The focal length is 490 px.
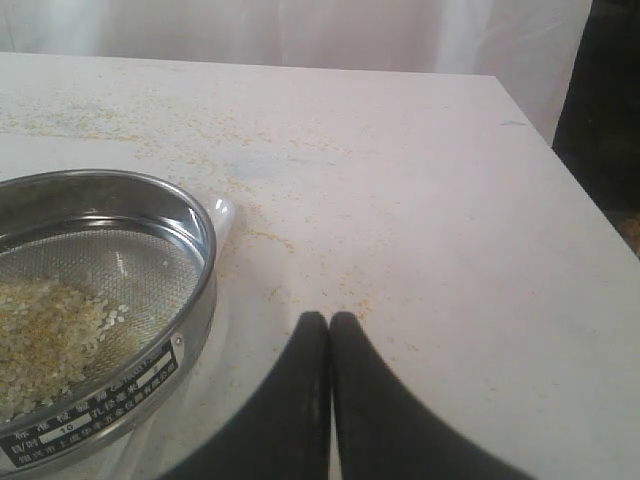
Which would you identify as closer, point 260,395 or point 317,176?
point 260,395

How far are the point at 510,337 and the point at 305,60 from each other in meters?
0.54

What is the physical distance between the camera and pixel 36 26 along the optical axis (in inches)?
27.85

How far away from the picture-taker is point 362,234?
1.320 feet

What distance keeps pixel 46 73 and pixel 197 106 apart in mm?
222

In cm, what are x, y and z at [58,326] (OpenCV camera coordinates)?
(-15.8, 6.5, 30.2)

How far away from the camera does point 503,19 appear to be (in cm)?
70.6

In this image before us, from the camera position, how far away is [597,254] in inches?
15.52

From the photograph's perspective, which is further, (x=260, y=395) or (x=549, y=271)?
(x=549, y=271)

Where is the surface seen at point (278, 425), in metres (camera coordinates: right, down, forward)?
(-0.006, 0.030, 0.072)

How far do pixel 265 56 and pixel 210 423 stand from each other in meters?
0.58

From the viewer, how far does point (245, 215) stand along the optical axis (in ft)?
1.36

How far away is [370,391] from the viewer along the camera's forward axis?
81mm

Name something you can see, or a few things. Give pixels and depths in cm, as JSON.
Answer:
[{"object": "sieve", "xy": [150, 215], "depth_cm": 37.0}, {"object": "grains", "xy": [39, 329], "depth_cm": 29.8}]

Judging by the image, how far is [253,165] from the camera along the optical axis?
482 mm

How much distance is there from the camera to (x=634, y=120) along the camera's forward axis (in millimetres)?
1082

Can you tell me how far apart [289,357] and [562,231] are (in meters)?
0.39

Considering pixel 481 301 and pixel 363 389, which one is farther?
pixel 481 301
